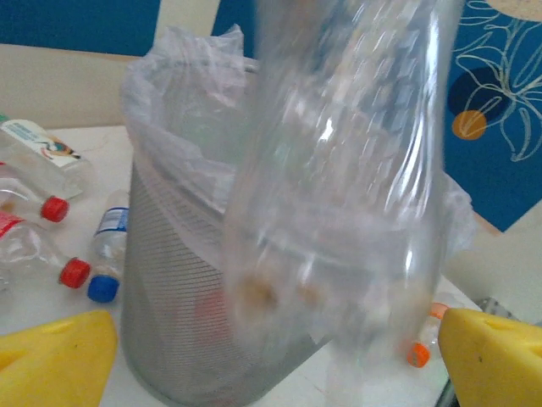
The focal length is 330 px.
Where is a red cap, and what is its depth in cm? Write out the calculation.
Pixel: (74, 275)
Endpoints: (64, 268), (86, 279)
Apparent size = √((86 - 64)² + (279 - 268)²) = 25 px
Physical size ≈ 2.5 cm
Depth = focal length × physical size / apparent size = 330 × 2.5 / 25 = 33.0 cm
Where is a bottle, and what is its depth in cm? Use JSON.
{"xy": [107, 246], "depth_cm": 39.5}
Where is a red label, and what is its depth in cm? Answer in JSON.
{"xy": [8, 220], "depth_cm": 35.0}
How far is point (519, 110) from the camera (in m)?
0.614
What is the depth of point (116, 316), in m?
0.378
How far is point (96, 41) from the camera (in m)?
0.557
